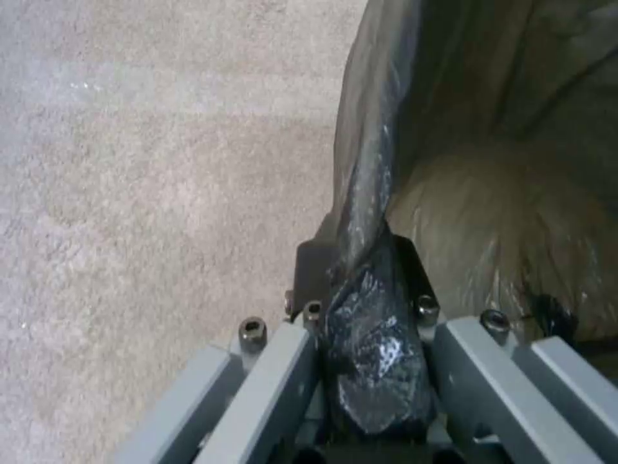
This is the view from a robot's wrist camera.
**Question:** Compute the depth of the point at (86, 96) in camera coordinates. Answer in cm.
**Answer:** 31.1 centimeters.

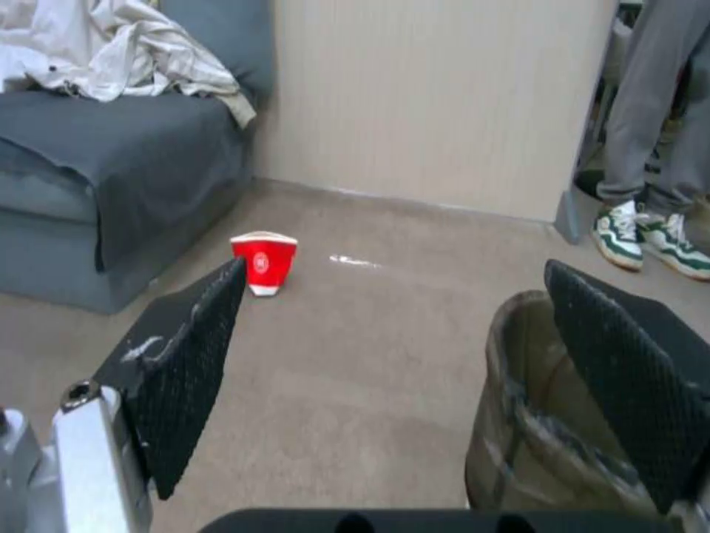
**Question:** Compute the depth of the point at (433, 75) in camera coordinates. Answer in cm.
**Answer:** 121.5 centimeters.

